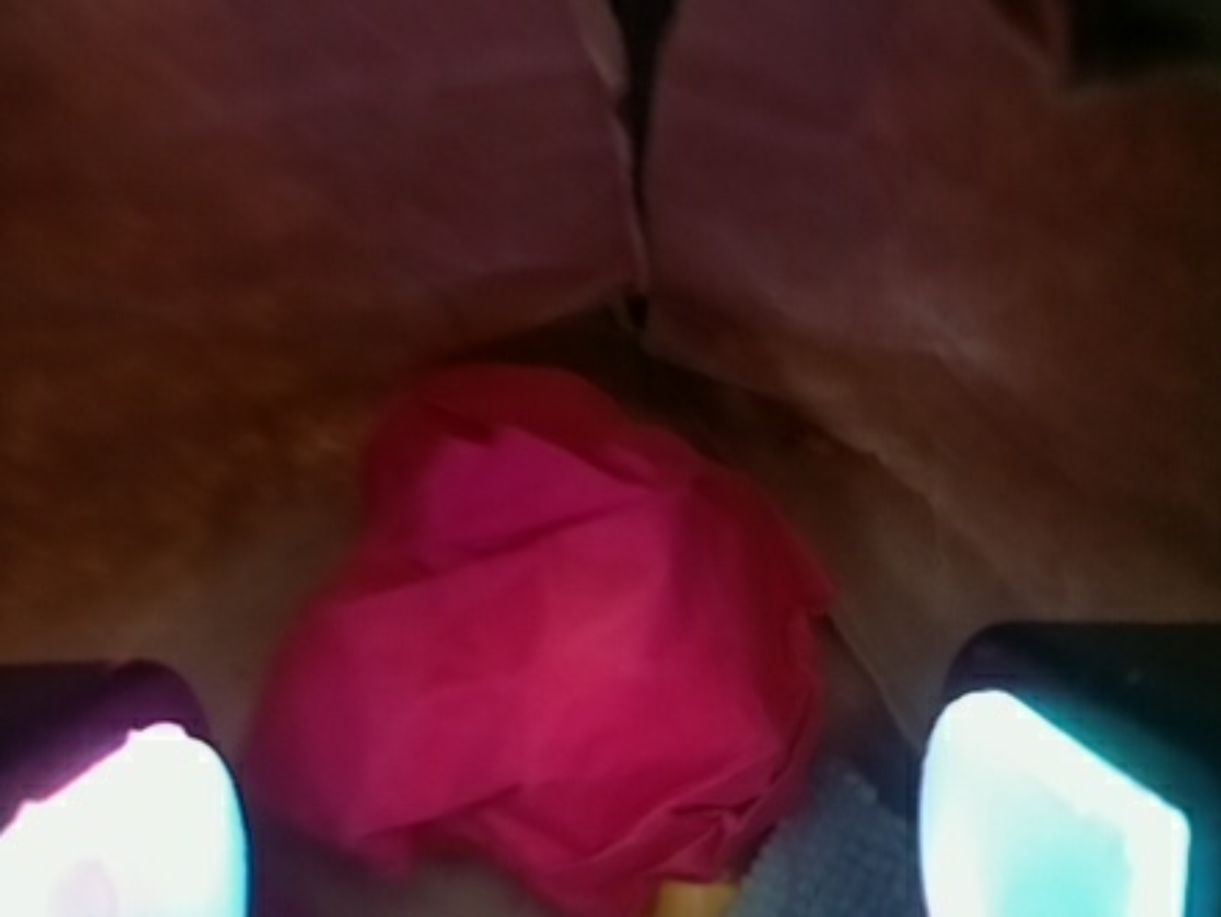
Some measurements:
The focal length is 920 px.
narrower than 0.03 m, the red paper at column 553, row 675? Answer yes or no.
No.
